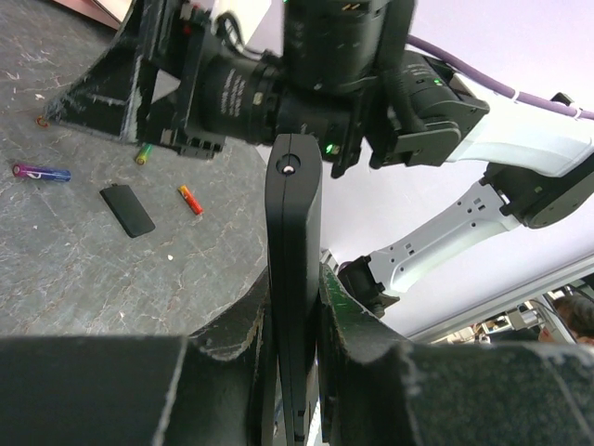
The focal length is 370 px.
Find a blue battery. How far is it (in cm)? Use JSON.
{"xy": [42, 172], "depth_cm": 30.6}
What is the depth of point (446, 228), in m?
0.46
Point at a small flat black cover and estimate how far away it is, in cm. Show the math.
Pixel: (127, 210)
Edges: (111, 185), (143, 233)
Size in the image = √((143 − 111)² + (233 − 185)²) = 58 px
Physical size ≈ 5.9 cm
Depth = focal length × physical size ÷ size in the image = 370 × 5.9 ÷ 58 = 37.6 cm
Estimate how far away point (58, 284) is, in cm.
27.4
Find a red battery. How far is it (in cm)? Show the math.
Pixel: (190, 199)
Edges: (180, 186), (200, 213)
Size in the image = √((200 − 180)² + (213 − 186)²) = 34 px
Physical size ≈ 4.5 cm
Depth = focal length × physical size ÷ size in the image = 370 × 4.5 ÷ 34 = 49.0 cm
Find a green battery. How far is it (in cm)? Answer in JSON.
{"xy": [144, 153], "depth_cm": 44.0}
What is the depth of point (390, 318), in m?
0.91
